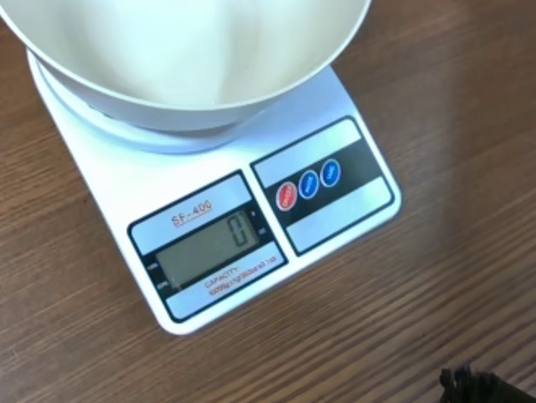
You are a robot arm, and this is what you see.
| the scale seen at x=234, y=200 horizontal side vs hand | right |
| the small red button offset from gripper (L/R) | 3.9 centimetres right |
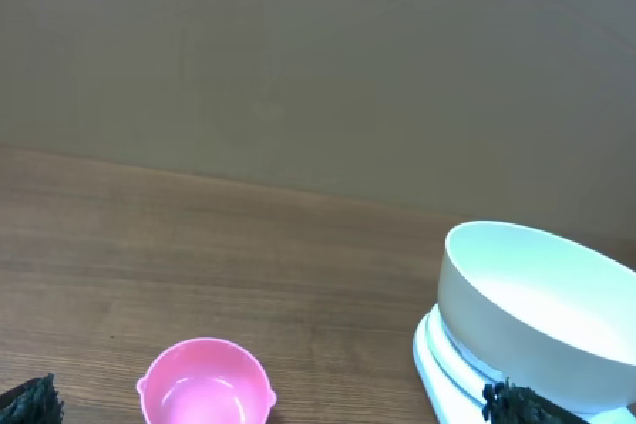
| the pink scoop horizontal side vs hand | left |
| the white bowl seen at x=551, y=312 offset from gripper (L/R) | 22.4 centimetres right |
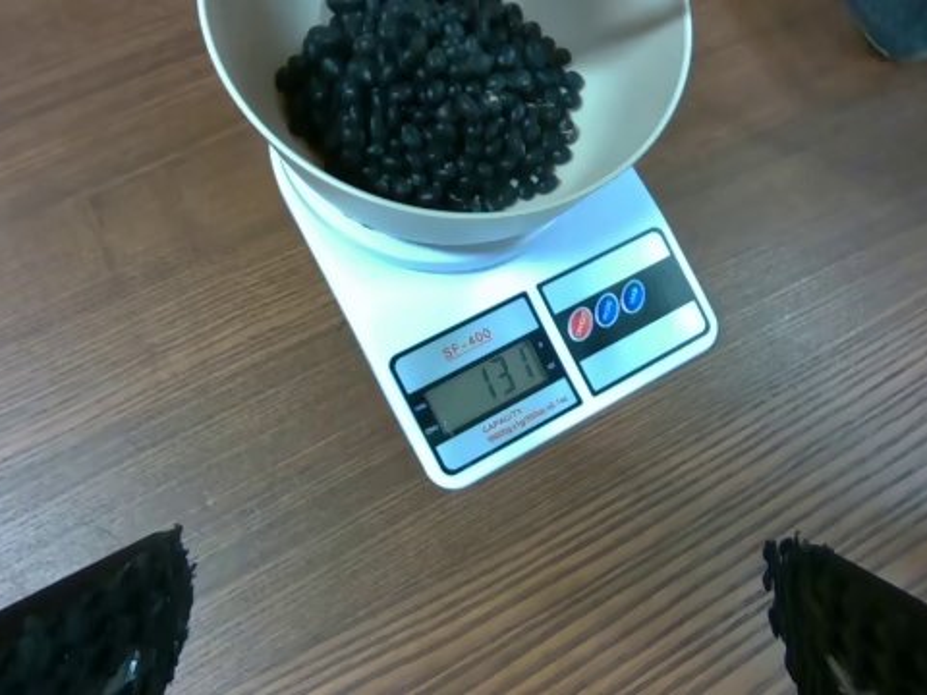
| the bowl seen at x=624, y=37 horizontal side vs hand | right |
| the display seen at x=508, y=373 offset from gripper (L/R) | 0.5 centimetres right |
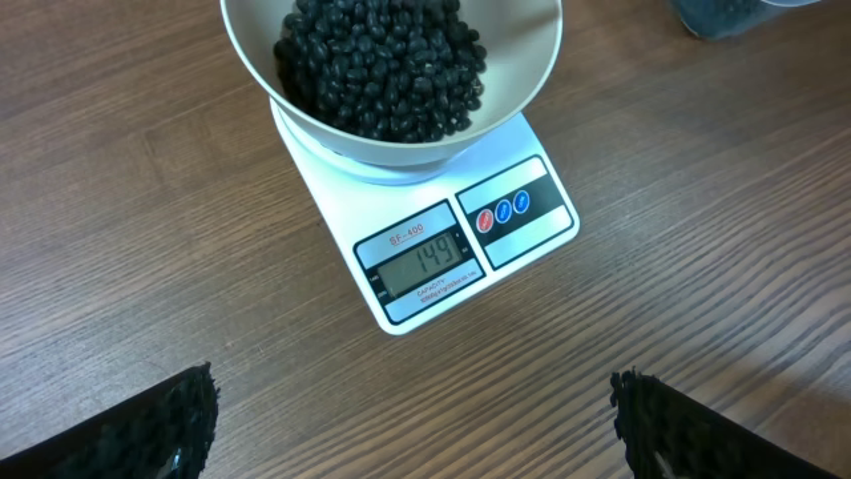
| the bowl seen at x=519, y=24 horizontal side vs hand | right |
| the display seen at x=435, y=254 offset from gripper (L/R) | 0.5 centimetres right |
